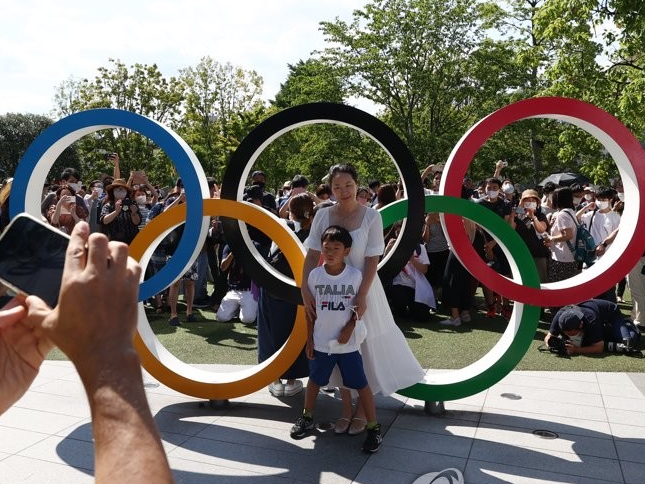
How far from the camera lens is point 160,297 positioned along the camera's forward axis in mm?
10654

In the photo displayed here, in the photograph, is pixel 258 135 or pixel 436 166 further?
pixel 436 166

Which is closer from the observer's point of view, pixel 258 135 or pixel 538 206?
pixel 258 135

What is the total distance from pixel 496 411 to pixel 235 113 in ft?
106

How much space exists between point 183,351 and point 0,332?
7118 millimetres

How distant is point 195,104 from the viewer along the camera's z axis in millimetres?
34863

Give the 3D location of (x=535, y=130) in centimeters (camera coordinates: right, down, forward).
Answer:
(899, -475, 2780)

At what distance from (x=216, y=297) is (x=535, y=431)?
21.8ft

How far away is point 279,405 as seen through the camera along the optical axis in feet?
20.1

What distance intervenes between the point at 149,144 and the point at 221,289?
23.6 meters

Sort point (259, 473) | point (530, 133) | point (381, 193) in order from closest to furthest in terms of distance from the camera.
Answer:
point (259, 473) < point (381, 193) < point (530, 133)

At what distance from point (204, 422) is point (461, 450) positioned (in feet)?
7.26

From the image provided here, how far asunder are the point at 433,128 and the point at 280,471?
23533 millimetres

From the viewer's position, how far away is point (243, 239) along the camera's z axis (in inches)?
244

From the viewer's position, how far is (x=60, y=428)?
523 centimetres

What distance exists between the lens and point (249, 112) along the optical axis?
119ft

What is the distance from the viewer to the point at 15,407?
18.4ft

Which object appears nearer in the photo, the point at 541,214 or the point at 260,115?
the point at 541,214

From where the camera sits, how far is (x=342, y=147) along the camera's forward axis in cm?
2557

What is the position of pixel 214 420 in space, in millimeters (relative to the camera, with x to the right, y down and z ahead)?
(-987, 1624, 5663)

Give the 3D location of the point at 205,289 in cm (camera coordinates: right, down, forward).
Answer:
(-213, 86, 1126)

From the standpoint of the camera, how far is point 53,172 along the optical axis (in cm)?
3153

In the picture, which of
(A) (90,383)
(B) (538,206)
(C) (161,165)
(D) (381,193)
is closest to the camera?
(A) (90,383)
